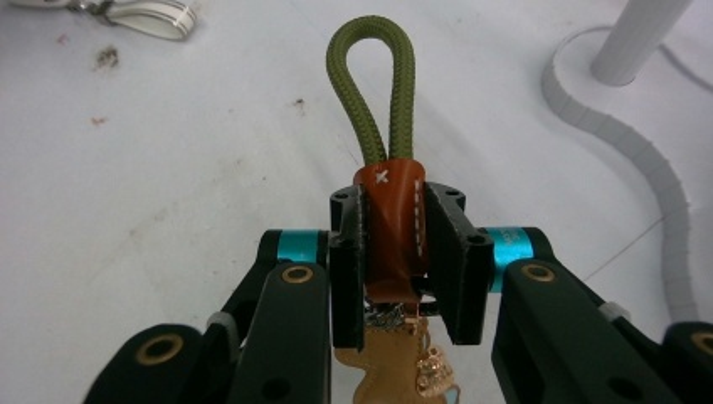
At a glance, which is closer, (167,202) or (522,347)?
(522,347)

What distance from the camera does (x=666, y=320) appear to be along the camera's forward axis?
0.15 metres

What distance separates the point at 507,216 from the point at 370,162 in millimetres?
92

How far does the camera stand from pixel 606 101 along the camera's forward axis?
174 millimetres

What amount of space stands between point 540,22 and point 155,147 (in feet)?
0.80

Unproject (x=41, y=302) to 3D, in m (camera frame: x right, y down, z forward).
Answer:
(-0.169, 0.054, 0.195)

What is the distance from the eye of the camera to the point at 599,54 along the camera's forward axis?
0.578ft

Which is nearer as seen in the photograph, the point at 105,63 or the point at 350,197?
the point at 350,197

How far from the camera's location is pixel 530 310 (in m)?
0.06

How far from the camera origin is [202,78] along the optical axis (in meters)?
0.24

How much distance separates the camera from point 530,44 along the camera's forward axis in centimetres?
20.9

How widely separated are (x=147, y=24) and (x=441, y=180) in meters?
0.23

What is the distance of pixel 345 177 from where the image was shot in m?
0.20

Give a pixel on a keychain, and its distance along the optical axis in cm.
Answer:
(390, 228), 9.5 cm

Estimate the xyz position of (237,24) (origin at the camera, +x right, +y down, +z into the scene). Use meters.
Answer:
(-0.082, -0.123, 0.252)

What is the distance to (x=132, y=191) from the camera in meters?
0.21

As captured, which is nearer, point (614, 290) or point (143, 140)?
point (614, 290)

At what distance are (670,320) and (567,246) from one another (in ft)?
0.15
